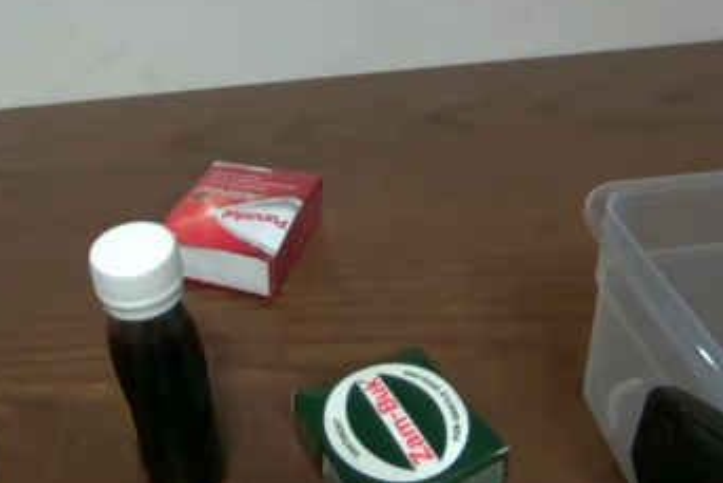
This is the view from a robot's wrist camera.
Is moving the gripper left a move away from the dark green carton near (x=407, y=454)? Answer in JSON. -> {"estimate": true}
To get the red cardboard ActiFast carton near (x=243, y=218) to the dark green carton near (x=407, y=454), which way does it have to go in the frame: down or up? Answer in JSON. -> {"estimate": "down"}
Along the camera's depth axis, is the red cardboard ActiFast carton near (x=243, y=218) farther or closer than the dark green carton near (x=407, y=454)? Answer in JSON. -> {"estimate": "farther"}
